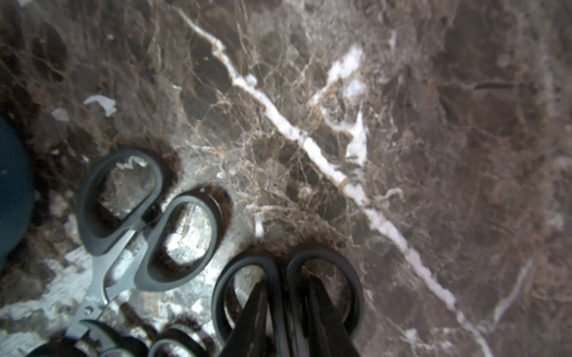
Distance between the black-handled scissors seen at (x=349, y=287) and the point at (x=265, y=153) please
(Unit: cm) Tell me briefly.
~7.2 centimetres
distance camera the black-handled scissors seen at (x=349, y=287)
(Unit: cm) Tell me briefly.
Looks like 9.7 centimetres.
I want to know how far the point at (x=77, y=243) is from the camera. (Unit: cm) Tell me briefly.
It's about 9.3 centimetres away.
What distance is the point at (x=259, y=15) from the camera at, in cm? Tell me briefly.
Roughly 7.8 centimetres.
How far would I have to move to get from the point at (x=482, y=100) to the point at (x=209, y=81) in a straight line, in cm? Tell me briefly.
Close to 11.3 centimetres.
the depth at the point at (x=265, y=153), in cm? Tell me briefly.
Close to 8.6 centimetres.
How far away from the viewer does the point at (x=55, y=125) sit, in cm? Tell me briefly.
Its depth is about 8.4 centimetres.
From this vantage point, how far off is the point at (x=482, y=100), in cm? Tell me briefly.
8.4 centimetres, roughly.
